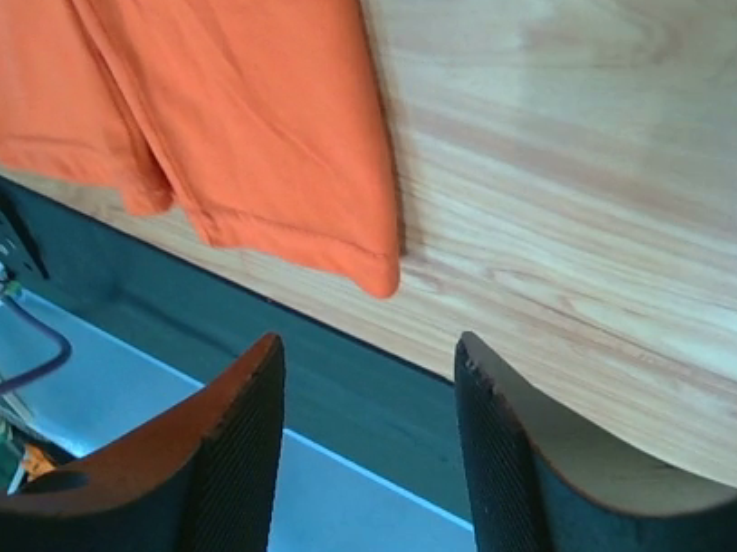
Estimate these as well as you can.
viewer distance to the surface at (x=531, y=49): 6.2 inches
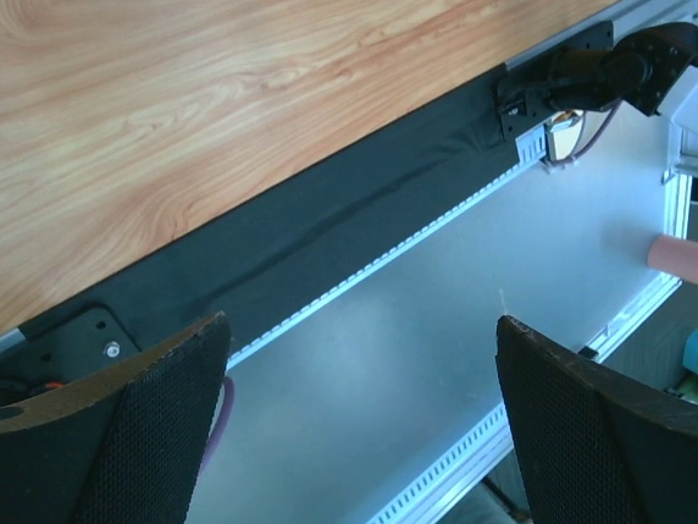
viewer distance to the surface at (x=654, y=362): 122.8 inches
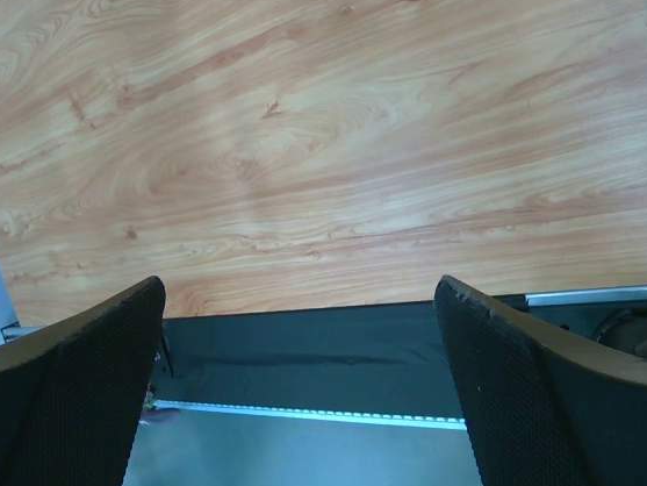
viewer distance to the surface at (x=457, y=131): 14.3 inches
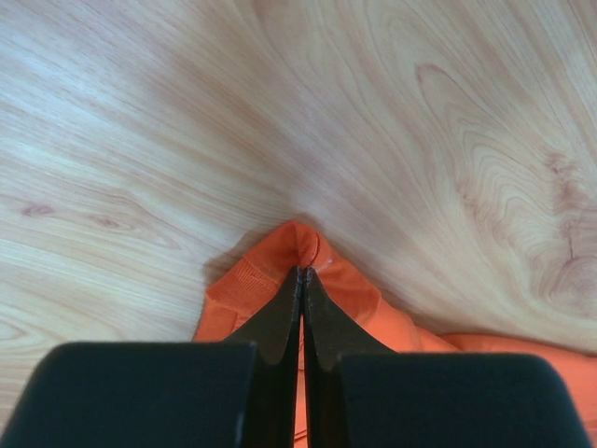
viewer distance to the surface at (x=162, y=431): 1.1 inches
